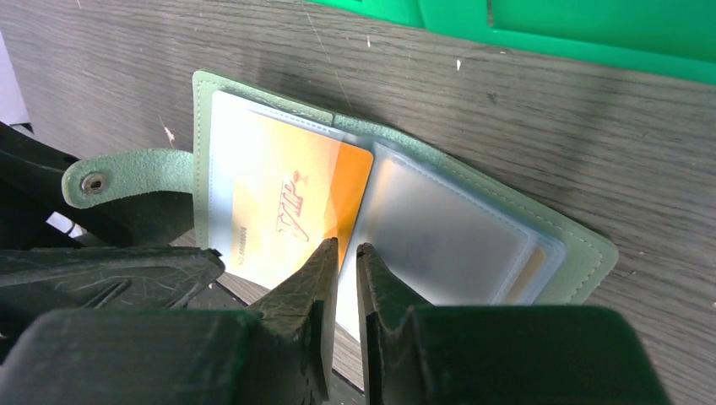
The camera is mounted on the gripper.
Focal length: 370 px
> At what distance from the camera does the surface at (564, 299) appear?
About 11.5 cm
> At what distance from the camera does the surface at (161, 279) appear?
About 14.9 cm
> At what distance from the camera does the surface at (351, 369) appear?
About 20.1 cm
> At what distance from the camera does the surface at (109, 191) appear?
About 15.5 cm
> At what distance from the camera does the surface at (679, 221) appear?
About 9.3 cm
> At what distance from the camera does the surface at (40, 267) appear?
About 13.0 cm
